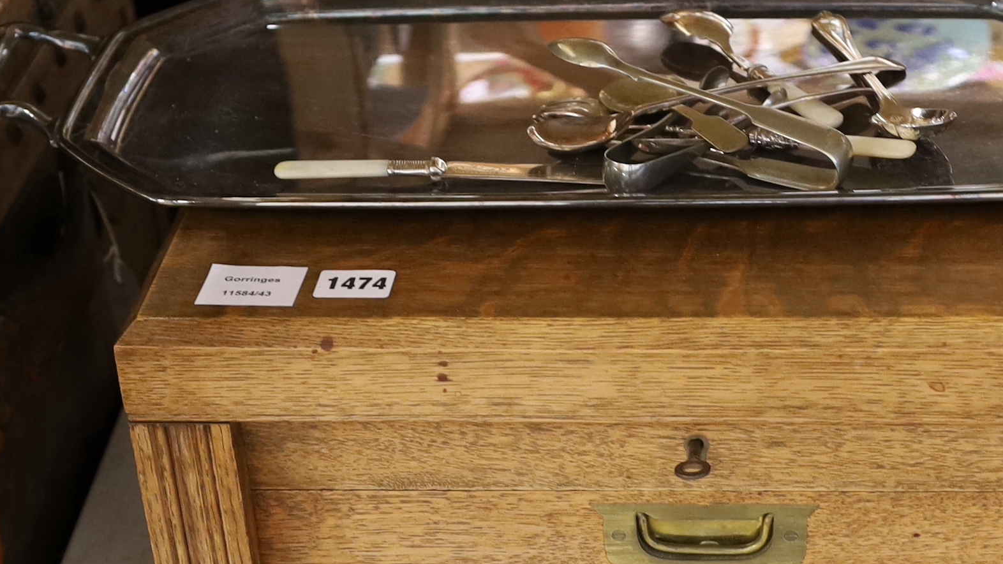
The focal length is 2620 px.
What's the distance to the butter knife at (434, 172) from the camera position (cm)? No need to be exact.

About 110 centimeters.

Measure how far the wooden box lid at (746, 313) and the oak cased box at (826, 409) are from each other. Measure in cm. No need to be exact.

About 5 centimeters.

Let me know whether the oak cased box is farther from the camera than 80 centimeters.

Yes.

